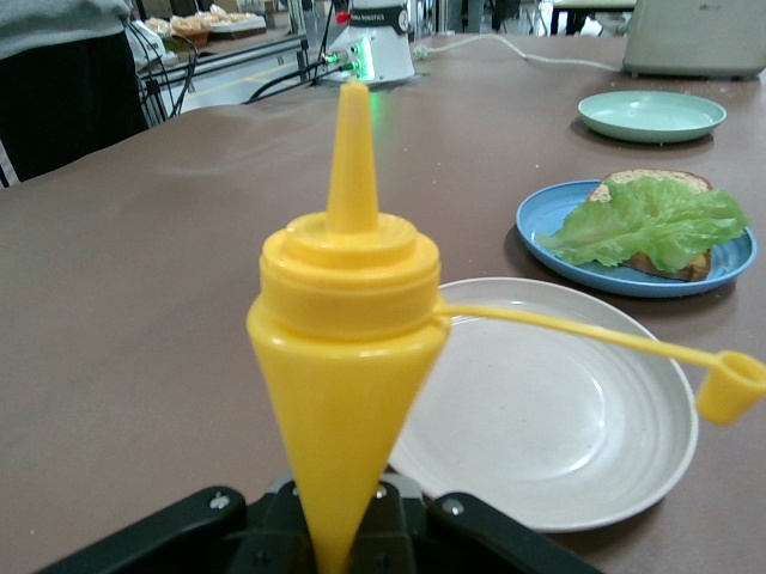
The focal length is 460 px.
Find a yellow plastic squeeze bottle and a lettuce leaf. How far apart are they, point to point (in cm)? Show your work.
Yellow plastic squeeze bottle: at (347, 331), depth ≈ 8.7 cm
Lettuce leaf: at (658, 218), depth ≈ 40.7 cm
Offset across the image ≈ 25.9 cm
Depth offset = 40.7 - 8.7 = 32.0 cm
Straight-line distance = √(offset across the image² + depth offset²) = √(25.9² + 32.0²) = 41.2 cm
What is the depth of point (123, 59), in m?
1.153
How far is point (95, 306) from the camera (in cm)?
41.3
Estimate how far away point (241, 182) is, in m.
0.620
